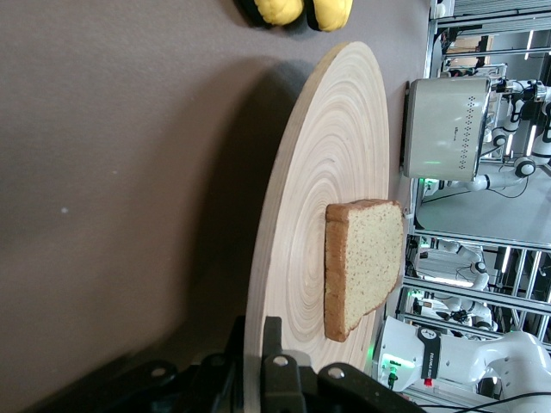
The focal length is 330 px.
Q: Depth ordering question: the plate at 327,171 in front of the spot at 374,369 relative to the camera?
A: yes
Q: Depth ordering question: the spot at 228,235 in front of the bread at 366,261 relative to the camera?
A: yes
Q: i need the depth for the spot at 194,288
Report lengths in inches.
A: approx. 5.8 in
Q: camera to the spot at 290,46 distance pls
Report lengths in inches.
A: approx. 8.2 in
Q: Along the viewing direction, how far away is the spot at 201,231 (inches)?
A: approx. 5.9 in
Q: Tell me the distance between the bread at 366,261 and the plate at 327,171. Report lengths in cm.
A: approx. 9.5 cm
